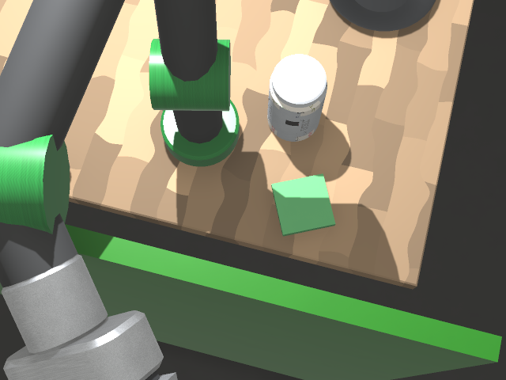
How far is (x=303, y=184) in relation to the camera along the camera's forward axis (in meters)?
0.959

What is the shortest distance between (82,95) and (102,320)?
166mm

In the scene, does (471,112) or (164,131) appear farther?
(471,112)

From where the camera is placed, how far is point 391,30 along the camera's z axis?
1014 millimetres

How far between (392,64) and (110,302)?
0.494 metres

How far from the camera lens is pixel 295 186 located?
0.959m

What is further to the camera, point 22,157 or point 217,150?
point 217,150

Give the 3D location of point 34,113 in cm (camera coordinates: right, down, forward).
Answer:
(-15.2, -5.3, 52.3)

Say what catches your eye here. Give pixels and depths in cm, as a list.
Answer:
- jar (296,97): 86.4 cm

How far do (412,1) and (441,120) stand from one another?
17.4cm

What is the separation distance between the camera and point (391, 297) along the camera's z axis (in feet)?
5.519

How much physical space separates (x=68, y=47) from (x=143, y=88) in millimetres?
481

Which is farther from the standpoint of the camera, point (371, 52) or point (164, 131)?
point (371, 52)

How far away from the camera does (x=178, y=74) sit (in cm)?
77.7

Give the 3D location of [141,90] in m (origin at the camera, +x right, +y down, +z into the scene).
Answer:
(-0.148, -0.133, 1.004)

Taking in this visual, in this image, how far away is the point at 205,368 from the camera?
5.373ft

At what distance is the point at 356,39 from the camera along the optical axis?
3.367 feet

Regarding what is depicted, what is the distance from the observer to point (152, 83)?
78.4cm
